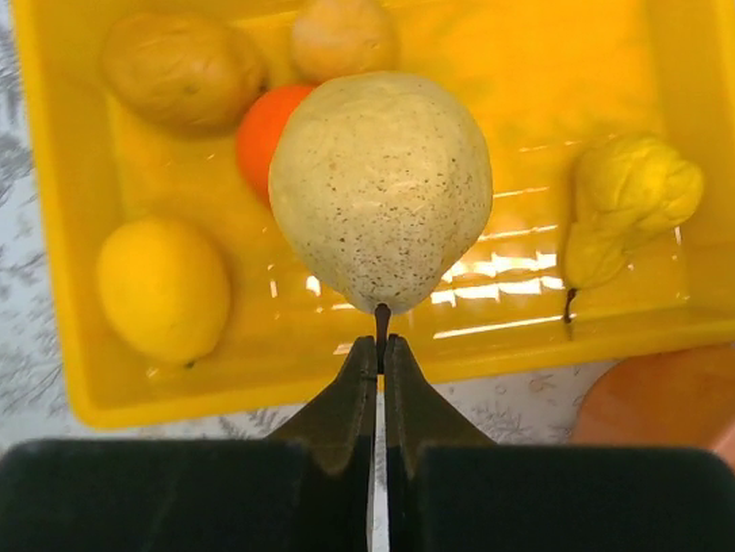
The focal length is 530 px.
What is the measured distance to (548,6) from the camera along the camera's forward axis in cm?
32.5

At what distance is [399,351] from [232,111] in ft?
0.718

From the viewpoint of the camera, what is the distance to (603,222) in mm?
283

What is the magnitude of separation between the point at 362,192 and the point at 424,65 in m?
0.218

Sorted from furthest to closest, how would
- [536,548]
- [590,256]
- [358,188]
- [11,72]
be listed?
[11,72] > [590,256] > [358,188] > [536,548]

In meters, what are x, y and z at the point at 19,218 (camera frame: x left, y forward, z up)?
(0.224, 0.349, 0.037)

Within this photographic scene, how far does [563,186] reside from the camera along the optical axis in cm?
32.4

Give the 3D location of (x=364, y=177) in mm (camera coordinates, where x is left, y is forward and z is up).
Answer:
(1, 145, 27)

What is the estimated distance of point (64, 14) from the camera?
293 mm

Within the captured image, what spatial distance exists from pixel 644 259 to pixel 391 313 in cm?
23.3

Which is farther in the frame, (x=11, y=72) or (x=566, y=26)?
(x=11, y=72)

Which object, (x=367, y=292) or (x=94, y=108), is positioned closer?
(x=367, y=292)

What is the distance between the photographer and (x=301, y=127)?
15.5 cm

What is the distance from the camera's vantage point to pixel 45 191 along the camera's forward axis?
0.284m

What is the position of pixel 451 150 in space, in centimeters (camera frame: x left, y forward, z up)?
(-2.3, 14.7, 3.5)

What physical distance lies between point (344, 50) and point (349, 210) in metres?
0.165

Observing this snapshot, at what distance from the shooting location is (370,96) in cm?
15.3

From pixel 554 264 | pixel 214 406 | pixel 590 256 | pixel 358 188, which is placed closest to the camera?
pixel 358 188

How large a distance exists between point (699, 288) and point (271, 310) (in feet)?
0.850

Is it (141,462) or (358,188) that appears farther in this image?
(358,188)

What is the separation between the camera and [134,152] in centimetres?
34.1

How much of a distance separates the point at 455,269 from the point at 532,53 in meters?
0.143

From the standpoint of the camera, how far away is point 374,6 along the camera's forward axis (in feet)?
0.924
